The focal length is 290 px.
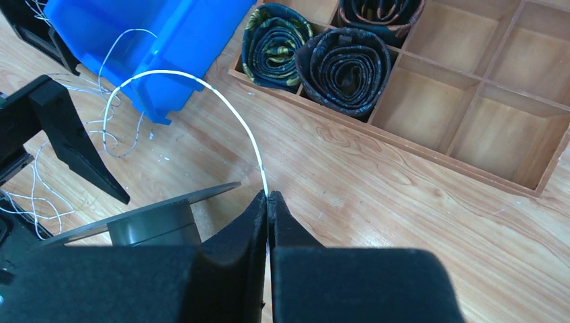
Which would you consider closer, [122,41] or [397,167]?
[397,167]

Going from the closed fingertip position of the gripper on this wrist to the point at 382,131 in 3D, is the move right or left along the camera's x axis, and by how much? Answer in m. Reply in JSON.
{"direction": "right", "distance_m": 0.110}

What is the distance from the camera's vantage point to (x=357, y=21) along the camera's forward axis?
294mm

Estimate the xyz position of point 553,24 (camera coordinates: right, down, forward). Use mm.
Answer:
(275, -137, 292)

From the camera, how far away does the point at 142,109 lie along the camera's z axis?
0.348 m

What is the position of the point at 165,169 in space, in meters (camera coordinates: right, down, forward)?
(-0.167, 0.013, 0.411)

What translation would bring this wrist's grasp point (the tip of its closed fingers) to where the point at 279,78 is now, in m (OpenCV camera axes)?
(0.002, -0.111, 0.178)

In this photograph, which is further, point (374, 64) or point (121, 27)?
point (121, 27)

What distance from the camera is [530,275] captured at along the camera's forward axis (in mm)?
315

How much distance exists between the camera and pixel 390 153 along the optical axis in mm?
347

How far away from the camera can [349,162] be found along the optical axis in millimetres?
357

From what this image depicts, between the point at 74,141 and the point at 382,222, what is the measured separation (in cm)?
32.5

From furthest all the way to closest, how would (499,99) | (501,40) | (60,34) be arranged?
(60,34), (499,99), (501,40)

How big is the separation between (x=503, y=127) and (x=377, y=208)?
0.539 ft

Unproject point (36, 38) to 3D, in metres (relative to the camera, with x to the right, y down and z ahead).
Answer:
(-0.350, -0.173, 0.408)

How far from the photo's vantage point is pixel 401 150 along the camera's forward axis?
344 mm

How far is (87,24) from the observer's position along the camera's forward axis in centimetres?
35.5

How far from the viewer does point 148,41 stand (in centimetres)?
41.4

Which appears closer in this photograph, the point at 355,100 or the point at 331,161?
the point at 355,100

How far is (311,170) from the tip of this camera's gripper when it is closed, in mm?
222

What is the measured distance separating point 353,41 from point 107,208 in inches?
16.25

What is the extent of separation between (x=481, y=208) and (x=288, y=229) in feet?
1.065

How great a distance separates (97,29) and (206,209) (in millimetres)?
273

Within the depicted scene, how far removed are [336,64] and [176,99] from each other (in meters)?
0.207

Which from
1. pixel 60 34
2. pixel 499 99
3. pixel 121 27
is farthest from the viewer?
pixel 121 27

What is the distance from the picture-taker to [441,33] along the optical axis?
33.2 cm

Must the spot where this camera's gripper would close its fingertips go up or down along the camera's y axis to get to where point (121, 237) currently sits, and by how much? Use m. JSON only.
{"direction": "down", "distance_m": 0.051}
